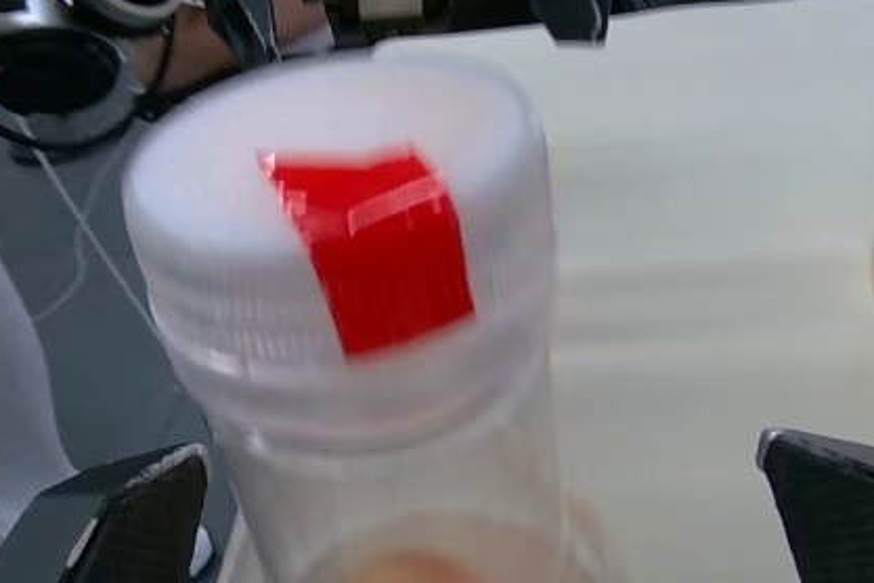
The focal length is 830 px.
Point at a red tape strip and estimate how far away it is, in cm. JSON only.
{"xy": [378, 225], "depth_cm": 5.8}
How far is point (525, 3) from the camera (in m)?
0.241
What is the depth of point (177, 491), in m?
0.090
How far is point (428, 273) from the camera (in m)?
0.060
